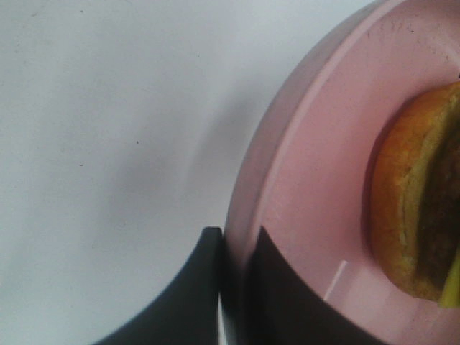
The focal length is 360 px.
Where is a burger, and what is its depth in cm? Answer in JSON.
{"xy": [417, 201], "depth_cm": 14.7}
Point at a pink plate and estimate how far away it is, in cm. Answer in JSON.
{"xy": [309, 180], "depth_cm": 14.2}
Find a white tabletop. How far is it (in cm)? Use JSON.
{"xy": [108, 143], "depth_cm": 22.3}
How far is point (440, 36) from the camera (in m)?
0.152
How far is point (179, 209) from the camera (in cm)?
24.6
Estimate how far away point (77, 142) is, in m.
0.213
